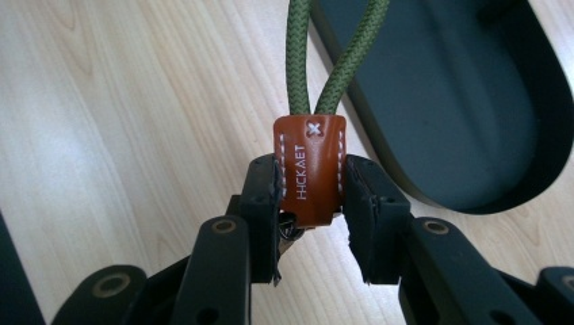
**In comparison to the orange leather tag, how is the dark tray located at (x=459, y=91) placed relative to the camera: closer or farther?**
farther

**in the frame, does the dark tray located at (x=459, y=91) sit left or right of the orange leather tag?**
right

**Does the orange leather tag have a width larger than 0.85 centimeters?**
yes

